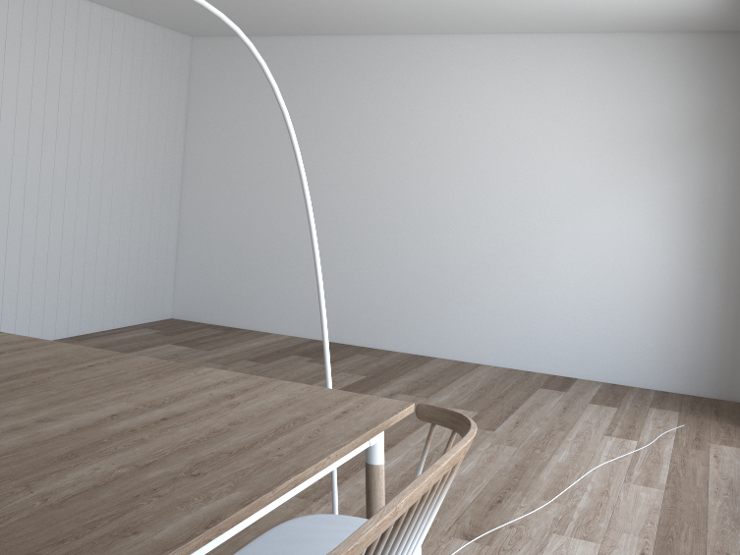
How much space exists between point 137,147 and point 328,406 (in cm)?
582

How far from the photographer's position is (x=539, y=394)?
21.7 ft

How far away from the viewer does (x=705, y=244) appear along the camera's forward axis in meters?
6.89

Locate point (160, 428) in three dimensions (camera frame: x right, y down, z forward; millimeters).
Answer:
(-543, 392, 2283)

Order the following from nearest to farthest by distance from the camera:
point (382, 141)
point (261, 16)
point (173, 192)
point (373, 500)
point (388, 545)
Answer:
1. point (388, 545)
2. point (373, 500)
3. point (261, 16)
4. point (382, 141)
5. point (173, 192)

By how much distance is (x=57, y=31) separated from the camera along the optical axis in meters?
6.73

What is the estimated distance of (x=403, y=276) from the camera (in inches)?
308

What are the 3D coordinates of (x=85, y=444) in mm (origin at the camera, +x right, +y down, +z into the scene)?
(-680, 399, 2101)

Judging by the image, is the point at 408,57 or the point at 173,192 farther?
the point at 173,192

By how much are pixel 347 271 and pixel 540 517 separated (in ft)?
13.9

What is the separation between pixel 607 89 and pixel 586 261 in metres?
1.42

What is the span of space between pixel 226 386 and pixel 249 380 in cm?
12

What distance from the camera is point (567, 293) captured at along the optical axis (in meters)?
7.30

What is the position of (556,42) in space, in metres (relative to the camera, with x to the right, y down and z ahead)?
(1.56, -1.96, 7.19)

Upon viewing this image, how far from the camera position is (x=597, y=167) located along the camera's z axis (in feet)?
23.4

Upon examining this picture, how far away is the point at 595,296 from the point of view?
7226mm

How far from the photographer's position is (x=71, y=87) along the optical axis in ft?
22.8

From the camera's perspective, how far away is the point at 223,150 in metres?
8.42

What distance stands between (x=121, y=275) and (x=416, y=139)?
9.70ft

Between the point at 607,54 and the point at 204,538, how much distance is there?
628cm

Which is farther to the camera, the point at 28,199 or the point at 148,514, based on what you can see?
the point at 28,199

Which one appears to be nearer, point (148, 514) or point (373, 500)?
point (148, 514)

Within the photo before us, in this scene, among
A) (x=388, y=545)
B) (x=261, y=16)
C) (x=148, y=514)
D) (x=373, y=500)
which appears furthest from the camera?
(x=261, y=16)
